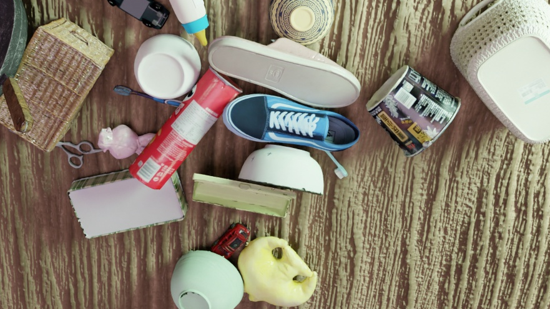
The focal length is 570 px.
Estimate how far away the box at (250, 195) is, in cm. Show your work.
Edges: (193, 186), (291, 204)
Real span across the view ≈ 18.4 cm
Span in pixels = √((291 - 193)² + (204 - 186)²) = 100 px
Distance from the camera = focal length · real span / span in pixels = 570 · 18.4 / 100 = 104.9 cm
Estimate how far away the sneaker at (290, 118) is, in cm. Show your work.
Edges: (222, 112), (359, 130)
Real span across the view ≈ 23.6 cm
Span in pixels = √((359 - 222)² + (130 - 112)²) = 138 px
Distance from the camera = focal length · real span / span in pixels = 570 · 23.6 / 138 = 97.5 cm
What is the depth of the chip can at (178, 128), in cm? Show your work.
Edges: (225, 78), (142, 183)
Real span across the view ≈ 23.4 cm
Span in pixels = √((225 - 142)² + (183 - 78)²) = 134 px
Distance from the camera = focal length · real span / span in pixels = 570 · 23.4 / 134 = 99.5 cm
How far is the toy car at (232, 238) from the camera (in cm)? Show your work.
Edges: (245, 226), (218, 254)
Real span across the view ≈ 7.8 cm
Span in pixels = √((245 - 218)² + (254 - 226)²) = 39 px
Distance from the camera = focal length · real span / span in pixels = 570 · 7.8 / 39 = 114.0 cm
